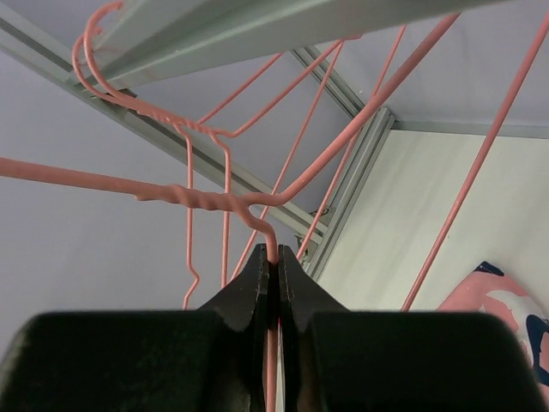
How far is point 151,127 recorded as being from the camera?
0.440 meters

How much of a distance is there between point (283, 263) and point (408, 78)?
0.559m

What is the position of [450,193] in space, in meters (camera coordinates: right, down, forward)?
(0.287, -0.027, 0.554)

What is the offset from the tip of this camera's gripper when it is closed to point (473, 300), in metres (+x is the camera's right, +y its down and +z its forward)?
(0.262, 0.101, 0.292)

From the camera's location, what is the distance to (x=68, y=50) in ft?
1.202

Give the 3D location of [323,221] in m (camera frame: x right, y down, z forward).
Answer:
(0.089, 0.024, 0.654)

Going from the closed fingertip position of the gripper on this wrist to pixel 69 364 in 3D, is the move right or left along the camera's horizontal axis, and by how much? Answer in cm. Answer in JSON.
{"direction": "left", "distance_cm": 1.7}

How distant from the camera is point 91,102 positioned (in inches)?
15.53

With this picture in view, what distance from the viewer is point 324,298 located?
0.285 feet

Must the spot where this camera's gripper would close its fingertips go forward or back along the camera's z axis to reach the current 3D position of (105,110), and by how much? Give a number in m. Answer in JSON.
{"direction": "forward", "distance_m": 0.253}

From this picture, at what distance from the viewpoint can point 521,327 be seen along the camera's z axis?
0.375m

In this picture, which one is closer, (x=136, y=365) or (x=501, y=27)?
(x=136, y=365)

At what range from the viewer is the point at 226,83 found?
56.8 cm

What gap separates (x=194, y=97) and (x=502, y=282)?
516mm

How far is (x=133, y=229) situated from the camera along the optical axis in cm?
52.5

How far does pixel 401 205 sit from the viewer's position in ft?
2.004

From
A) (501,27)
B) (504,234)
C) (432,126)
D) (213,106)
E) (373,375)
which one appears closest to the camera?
(373,375)

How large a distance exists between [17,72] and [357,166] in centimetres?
55.4

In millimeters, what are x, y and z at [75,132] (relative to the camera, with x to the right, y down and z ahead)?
(-271, -103, 444)

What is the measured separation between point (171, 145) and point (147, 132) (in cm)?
3.5

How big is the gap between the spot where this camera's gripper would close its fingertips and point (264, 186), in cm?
40.4

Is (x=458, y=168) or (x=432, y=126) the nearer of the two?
(x=458, y=168)

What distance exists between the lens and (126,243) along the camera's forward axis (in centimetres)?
52.5

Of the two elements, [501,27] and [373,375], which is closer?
[373,375]

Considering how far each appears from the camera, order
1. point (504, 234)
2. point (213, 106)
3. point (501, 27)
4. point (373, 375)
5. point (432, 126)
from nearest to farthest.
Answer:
point (373, 375) < point (501, 27) < point (504, 234) < point (213, 106) < point (432, 126)

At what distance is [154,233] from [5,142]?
0.750 ft

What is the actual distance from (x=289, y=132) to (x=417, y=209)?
0.278 meters
